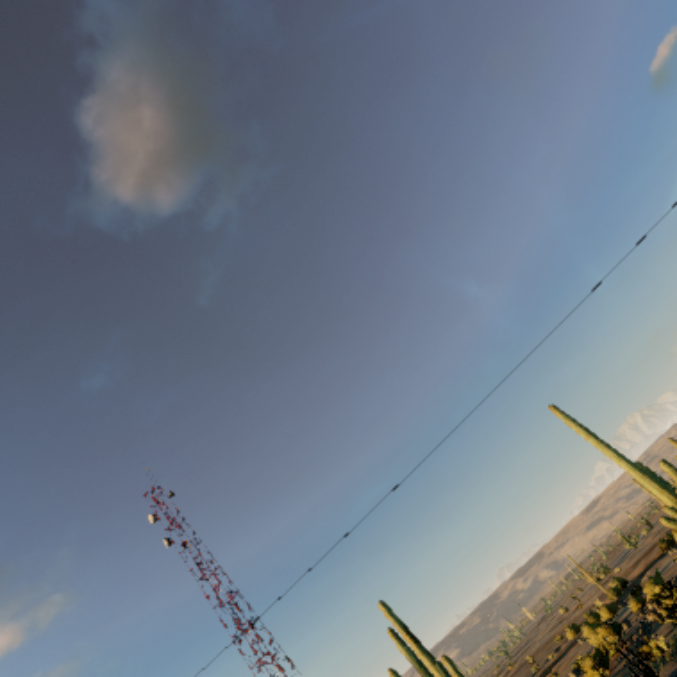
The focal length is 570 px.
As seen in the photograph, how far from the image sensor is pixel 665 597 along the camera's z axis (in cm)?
3869

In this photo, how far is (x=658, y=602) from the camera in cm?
4246

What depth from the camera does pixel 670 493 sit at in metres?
25.8

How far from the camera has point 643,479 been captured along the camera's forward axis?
26.4 metres

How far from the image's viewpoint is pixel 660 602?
42.0 meters

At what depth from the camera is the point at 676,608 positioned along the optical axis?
32.0m
